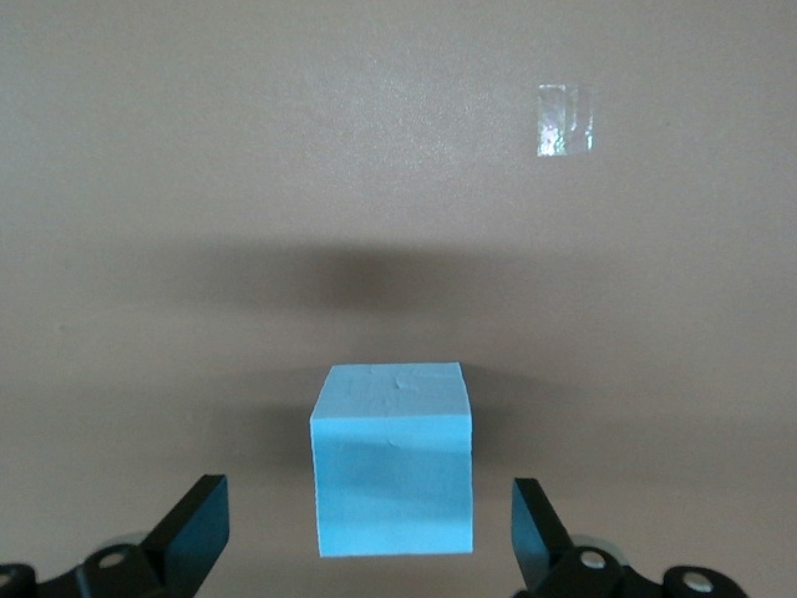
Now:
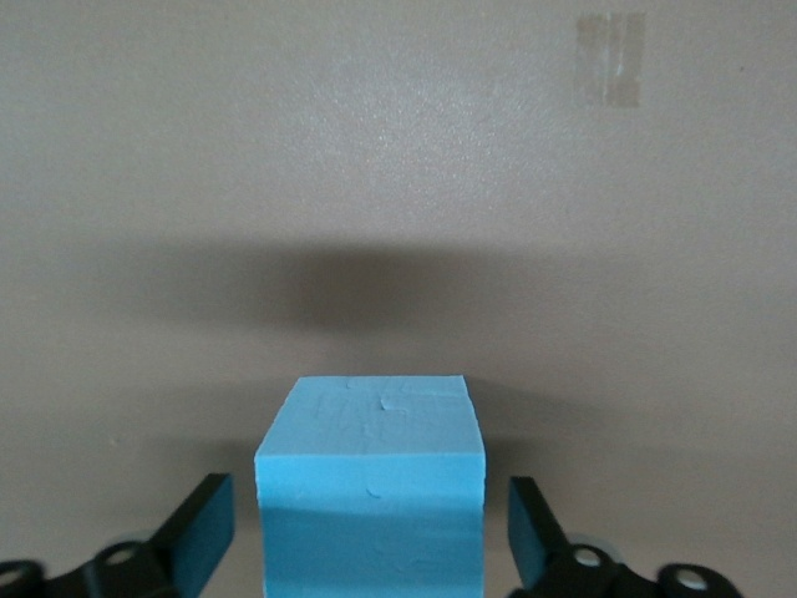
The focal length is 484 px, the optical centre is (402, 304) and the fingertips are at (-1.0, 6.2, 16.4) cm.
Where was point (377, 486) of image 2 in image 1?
[396, 438]
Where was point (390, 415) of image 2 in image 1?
[403, 391]
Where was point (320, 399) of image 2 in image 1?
[350, 381]
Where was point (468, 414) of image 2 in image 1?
[462, 390]
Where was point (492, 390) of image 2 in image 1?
[482, 373]
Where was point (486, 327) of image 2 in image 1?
[477, 321]
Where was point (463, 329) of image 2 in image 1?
[459, 323]
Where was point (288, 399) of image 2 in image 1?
[326, 382]
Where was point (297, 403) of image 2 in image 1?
[333, 384]
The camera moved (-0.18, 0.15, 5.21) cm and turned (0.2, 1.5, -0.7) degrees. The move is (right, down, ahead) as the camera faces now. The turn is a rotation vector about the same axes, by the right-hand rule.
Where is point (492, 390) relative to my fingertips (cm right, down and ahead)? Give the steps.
Same point in image 1: (482, 373)
Lens distortion: small
With the camera's turn undone = (482, 373) rotated by (-0.2, -1.5, 0.7) degrees = (468, 375)
Shift in x = 468 - 492 = -24 px
Pixels from centre = 468 - 402 = 66 px
Depth = (focal length * move right - pixels from centre * move ahead) / shift = (484 * (-0.18) - 66 * 5.21) / (-24) = (-87.12 - 343.86) / (-24) = -430.98 / (-24) = 18.0 cm
Right of the camera = (x - centre x) * depth / focal length = (492 - 402) * 18.0 / 484 = 3.3 cm
Down from the camera = (y - centre y) * depth / focal length = (390 - 304) * 18.0 / 484 = 3.2 cm
From the fingertips = (right, down, depth) - fingertips = (3.3, 3.2, 18.0) - (-1.0, 6.2, 16.4) = (4.3, -3.0, 1.6) cm
Would closing now pinch that exact spot? no
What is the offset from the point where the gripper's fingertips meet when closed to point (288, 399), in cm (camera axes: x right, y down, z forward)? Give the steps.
Same point in image 1: (326, 382)
Lens distortion: small
With the camera's turn undone = (326, 382) rotated by (-0.2, -1.5, 0.7) degrees = (312, 383)
Shift in x = 312 - 288 = 24 px
Pixels from centre = 312 - 402 = -90 px
Depth = (focal length * move right - pixels from centre * move ahead) / shift = (484 * (-0.18) - (-90) * 5.21) / 24 = (-87.12 - (-468.9)) / 24 = 381.78 / 24 = 15.9 cm
Right of the camera = (x - centre x) * depth / focal length = (288 - 402) * 15.9 / 484 = -3.7 cm
Down from the camera = (y - centre y) * depth / focal length = (399 - 304) * 15.9 / 484 = 3.1 cm
From the fingertips = (right, down, depth) - fingertips = (-3.7, 3.1, 15.9) - (-1.0, 6.2, 16.4) = (-2.7, -3.1, -0.5) cm
Would closing now pinch that exact spot? no
